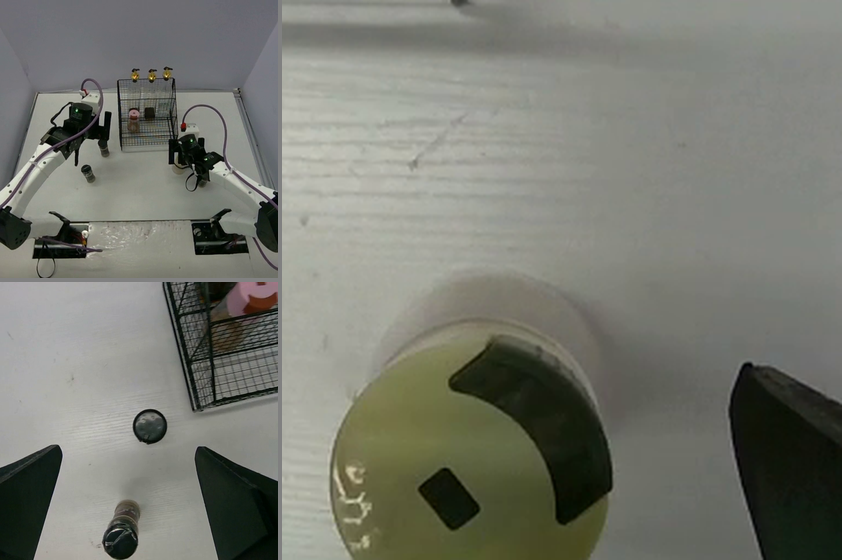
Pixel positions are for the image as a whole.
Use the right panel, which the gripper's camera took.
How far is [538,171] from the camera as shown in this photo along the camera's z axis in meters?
0.244

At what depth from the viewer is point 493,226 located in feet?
0.801

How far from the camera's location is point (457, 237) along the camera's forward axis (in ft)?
0.799

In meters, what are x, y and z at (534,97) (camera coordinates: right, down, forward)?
(-0.008, -0.052, 0.243)

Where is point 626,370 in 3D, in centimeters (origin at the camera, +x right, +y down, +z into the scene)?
(1.8, 2.6, 24.7)

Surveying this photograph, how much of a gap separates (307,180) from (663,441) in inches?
4.94

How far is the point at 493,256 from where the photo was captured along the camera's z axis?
24.4 cm

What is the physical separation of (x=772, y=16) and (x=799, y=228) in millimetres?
60

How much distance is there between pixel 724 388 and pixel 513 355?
121 millimetres

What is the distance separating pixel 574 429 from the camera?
0.142 m

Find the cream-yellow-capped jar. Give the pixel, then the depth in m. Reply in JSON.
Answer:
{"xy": [475, 495], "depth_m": 0.139}

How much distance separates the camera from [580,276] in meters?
0.246

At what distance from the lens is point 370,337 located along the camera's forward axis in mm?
243

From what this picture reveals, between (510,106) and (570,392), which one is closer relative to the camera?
(570,392)

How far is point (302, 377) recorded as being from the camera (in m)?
0.243

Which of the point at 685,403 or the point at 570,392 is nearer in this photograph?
the point at 570,392

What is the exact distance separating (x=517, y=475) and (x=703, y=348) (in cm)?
11.9
